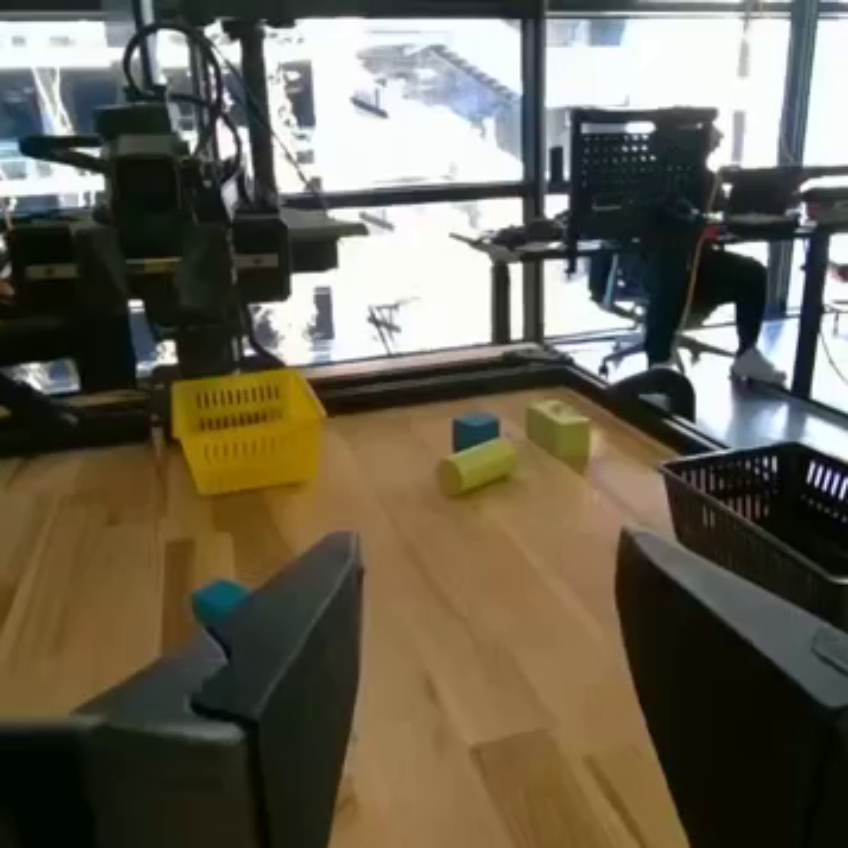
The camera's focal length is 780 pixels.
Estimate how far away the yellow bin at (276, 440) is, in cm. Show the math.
Real span: about 10.5 cm
Opposite edges: (179, 440), (321, 423)
Apparent span = sqrt((321 - 179)^2 + (440 - 423)^2) = 143 px
Distance = focal length * real span / apparent span = 780 * 10.5 / 143 = 57.3 cm
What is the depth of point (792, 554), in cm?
39.7
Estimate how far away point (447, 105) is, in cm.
343.7
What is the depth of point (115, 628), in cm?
43.3
